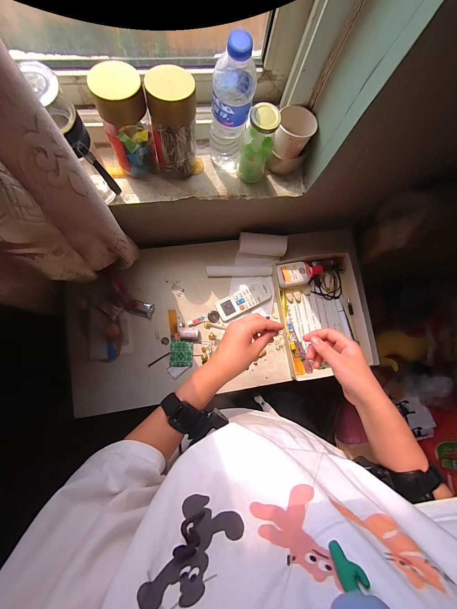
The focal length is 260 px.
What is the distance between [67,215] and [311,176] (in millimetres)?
437

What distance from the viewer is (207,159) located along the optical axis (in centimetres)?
52.0

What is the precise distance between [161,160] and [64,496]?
513 mm

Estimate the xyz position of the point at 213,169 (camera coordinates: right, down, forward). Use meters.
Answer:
(-0.030, -0.273, 0.520)

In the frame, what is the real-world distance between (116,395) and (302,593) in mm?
538

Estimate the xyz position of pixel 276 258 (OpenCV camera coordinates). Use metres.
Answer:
(0.130, -0.125, 0.703)

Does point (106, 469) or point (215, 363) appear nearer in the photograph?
point (106, 469)

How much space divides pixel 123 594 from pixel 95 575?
3.2cm

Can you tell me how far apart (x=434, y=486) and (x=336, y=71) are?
60.2cm

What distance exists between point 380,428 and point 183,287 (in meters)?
0.503

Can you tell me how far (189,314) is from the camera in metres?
0.662

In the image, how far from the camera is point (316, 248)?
0.820 m

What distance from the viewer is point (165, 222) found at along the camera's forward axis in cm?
66.1

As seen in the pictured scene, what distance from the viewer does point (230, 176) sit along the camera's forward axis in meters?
0.522

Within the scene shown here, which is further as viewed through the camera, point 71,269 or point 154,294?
point 154,294

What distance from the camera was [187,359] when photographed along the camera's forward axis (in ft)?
2.113

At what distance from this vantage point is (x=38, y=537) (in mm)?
235

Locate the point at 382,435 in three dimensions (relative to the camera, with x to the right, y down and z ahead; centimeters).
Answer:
(20.3, 17.3, 33.9)

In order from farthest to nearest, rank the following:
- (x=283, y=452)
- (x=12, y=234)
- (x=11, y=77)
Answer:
1. (x=283, y=452)
2. (x=12, y=234)
3. (x=11, y=77)

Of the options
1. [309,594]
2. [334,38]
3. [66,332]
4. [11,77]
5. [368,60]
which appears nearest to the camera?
[309,594]

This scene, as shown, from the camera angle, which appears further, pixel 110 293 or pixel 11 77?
pixel 110 293

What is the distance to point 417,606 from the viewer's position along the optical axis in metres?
0.165

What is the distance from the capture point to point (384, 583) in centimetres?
17.9
